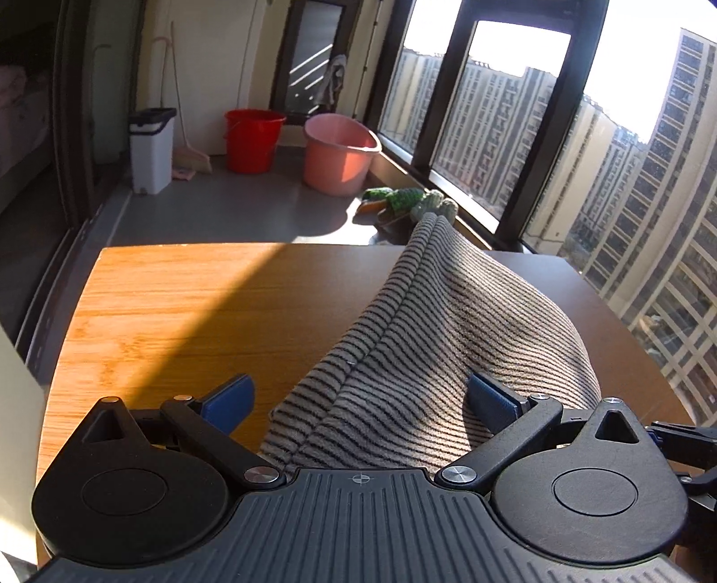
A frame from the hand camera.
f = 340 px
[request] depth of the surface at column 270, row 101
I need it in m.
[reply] 1.774 m or so.
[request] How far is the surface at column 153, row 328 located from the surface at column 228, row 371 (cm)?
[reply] About 6.4 cm apart.
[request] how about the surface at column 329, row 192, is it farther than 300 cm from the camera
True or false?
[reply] false
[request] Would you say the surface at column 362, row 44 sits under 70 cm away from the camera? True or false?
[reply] false
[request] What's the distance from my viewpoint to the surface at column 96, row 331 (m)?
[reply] It's roughly 0.176 m from the lens.
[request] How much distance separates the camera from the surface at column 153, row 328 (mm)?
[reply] Close to 193 mm.
